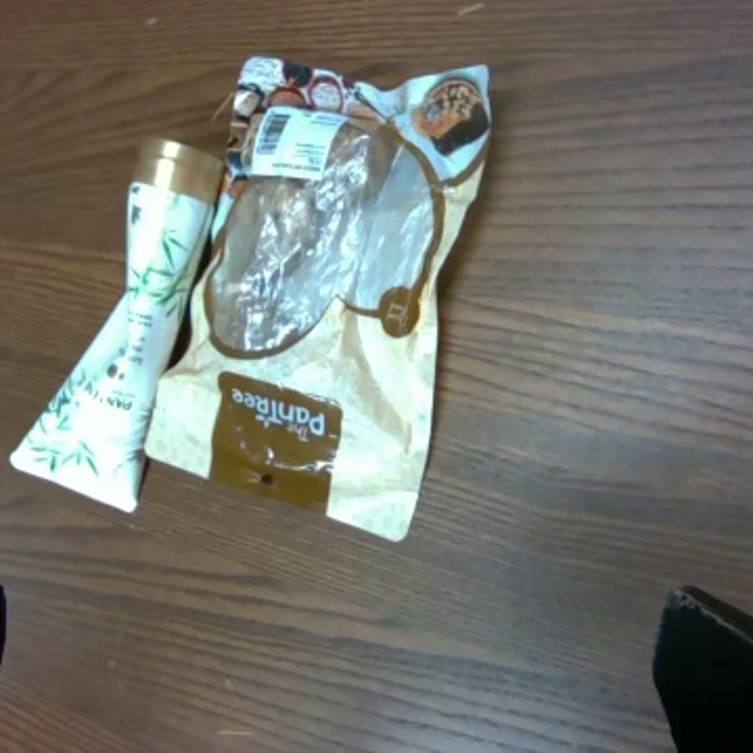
Prompt: Does aligning the hand with the pasta packet seen at (295, 390) involve moving right?
[A] Yes [B] No
Response: B

Prompt: if the hand moves 100mm straight ahead, does it still fall short of the pasta packet seen at (295, 390)
[A] Yes [B] No
Response: A

